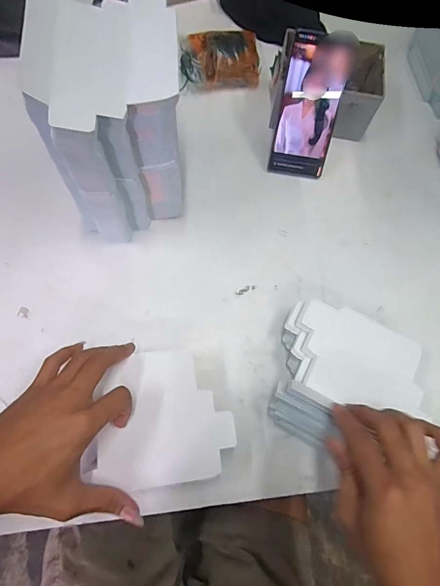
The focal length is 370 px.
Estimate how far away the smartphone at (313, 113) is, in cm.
47.9
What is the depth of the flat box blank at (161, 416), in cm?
36.2
